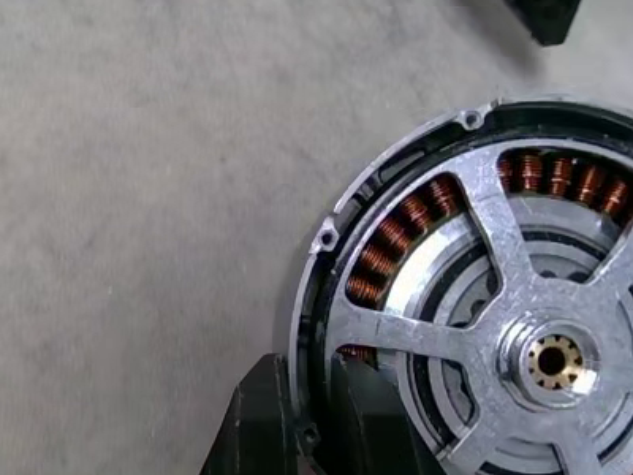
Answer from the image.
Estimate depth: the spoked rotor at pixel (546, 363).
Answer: 4.0 inches
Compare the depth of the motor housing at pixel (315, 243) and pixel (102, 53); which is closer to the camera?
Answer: the motor housing at pixel (315, 243)
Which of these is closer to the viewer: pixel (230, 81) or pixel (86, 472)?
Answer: pixel (86, 472)
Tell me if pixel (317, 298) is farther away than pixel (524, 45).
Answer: no
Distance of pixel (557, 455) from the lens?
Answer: 3.9 inches
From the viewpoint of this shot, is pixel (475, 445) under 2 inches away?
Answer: no
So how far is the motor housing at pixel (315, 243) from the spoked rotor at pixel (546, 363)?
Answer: 1.6 inches
